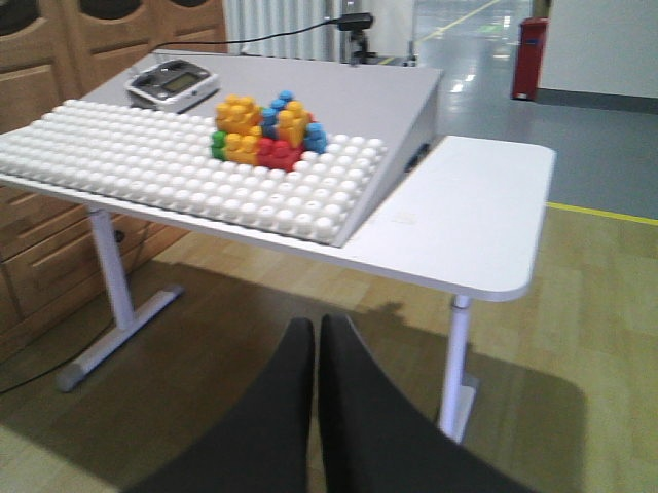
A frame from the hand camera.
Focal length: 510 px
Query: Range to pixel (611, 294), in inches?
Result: 65.8
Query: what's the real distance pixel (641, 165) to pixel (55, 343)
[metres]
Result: 2.797
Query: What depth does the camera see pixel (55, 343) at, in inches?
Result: 59.6
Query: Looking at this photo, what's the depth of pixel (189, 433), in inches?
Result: 48.0
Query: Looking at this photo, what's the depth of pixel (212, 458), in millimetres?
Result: 65
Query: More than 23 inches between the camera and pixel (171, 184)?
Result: yes
